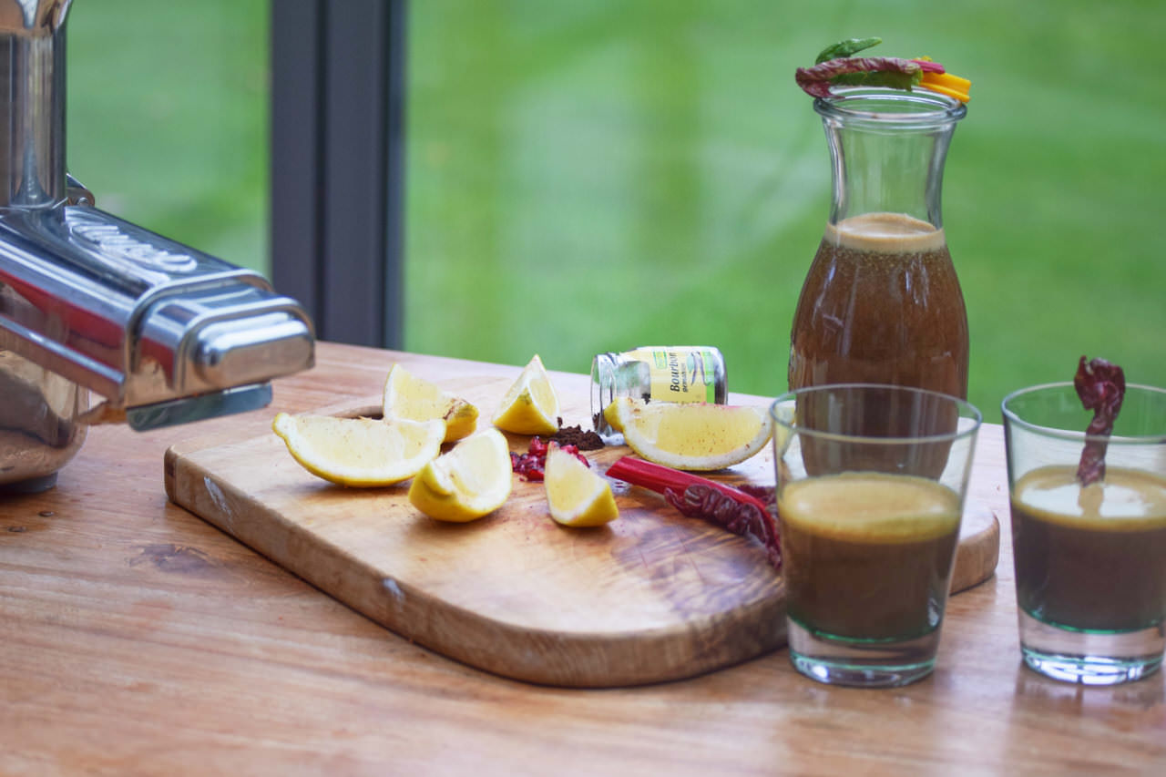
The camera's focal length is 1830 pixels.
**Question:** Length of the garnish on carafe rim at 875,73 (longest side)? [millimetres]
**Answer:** 68

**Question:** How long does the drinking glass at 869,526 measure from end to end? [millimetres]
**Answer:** 104

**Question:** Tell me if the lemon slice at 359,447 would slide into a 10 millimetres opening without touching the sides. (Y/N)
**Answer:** N

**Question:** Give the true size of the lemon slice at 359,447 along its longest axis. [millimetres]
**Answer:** 72

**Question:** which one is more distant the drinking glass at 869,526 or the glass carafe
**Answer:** glass carafe

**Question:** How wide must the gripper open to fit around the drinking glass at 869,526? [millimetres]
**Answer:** 62

